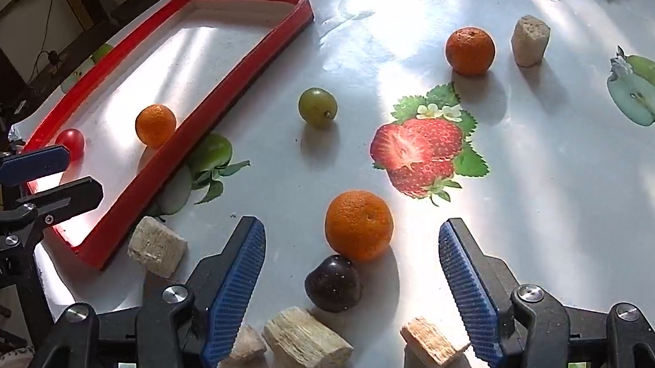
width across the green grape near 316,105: 2.7cm.
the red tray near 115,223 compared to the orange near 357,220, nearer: The orange.
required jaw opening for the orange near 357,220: 3.3cm.
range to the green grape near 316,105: 23.4cm.
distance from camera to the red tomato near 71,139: 26.0cm.
